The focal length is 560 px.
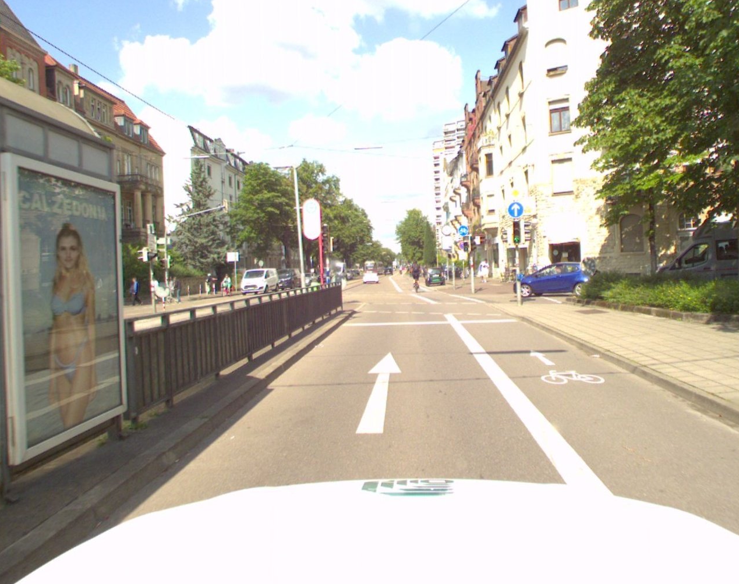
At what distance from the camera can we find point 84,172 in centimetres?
437

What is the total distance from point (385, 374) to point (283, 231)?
61914mm

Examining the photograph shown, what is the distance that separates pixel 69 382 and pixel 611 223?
1099 inches

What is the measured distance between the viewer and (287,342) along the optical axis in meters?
10.6

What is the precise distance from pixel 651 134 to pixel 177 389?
13212mm

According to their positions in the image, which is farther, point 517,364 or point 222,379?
point 517,364

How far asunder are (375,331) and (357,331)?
43 cm

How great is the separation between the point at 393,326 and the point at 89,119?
1015 centimetres

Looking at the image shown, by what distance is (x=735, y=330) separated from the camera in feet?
31.6

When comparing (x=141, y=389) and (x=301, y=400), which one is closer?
(x=141, y=389)

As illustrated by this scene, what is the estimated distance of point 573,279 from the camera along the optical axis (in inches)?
912

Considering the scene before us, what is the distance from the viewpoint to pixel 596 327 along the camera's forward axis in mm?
11754

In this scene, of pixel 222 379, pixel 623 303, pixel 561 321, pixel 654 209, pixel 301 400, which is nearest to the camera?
pixel 301 400

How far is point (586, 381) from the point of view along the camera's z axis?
23.1 feet

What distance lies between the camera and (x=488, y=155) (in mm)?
46783

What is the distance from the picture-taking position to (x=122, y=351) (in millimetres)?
4857

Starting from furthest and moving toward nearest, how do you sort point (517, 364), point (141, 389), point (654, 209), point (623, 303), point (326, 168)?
point (326, 168), point (654, 209), point (623, 303), point (517, 364), point (141, 389)

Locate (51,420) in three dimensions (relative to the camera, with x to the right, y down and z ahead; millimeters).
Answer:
(-2095, 835, 3917)

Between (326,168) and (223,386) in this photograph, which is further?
(326,168)

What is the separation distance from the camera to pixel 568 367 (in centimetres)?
821

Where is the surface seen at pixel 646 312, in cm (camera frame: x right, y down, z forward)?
(664, 49, 1318)

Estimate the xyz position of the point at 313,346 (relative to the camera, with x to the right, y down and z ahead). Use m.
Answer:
(-1.03, 1.02, 10.95)

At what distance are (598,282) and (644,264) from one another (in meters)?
13.6
